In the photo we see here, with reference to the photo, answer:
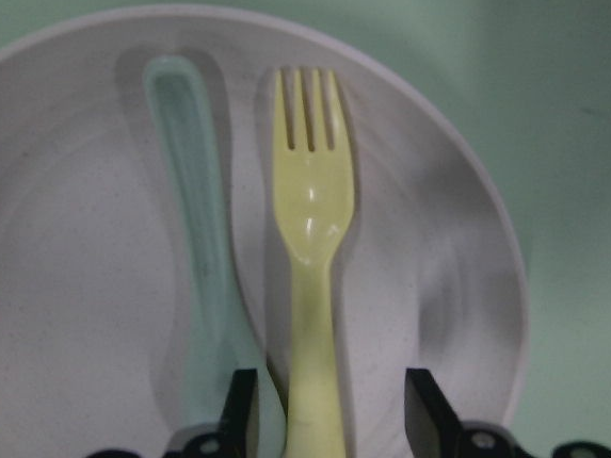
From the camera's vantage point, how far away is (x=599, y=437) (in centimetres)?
19.6

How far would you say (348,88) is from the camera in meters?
0.14

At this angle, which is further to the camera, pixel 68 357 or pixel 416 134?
pixel 68 357

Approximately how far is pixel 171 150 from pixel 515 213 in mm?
116

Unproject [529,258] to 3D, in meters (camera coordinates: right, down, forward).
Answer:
(0.078, 0.010, 0.173)

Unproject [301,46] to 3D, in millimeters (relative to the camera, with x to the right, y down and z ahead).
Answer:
(-1, -50, 133)

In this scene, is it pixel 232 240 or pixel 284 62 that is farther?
pixel 232 240

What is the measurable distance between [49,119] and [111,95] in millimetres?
20

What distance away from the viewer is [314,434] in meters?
0.17

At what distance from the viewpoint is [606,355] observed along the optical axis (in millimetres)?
186

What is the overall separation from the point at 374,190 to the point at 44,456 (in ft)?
0.50

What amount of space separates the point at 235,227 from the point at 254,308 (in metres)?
0.03

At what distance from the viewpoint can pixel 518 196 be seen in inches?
6.57

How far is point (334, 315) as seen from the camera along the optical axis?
0.565ft

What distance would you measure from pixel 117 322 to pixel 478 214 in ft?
0.41

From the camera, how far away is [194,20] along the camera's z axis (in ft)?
0.41

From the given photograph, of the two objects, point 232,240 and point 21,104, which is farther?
point 232,240

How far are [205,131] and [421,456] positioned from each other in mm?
112

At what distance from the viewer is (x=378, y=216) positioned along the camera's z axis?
163 mm

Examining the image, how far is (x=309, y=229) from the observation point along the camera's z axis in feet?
0.50

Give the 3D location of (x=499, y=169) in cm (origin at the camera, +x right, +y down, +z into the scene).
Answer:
(6.4, -2.0, 16.4)
